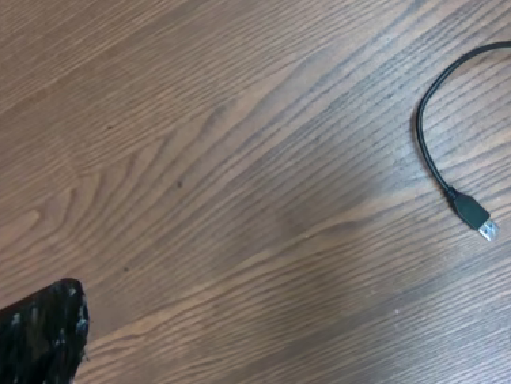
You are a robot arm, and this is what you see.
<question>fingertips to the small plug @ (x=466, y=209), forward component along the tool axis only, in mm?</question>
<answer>203</answer>
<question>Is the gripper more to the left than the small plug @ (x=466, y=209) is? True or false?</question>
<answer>true</answer>
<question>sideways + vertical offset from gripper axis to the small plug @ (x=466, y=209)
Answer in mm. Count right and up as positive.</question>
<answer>[118, -110]</answer>
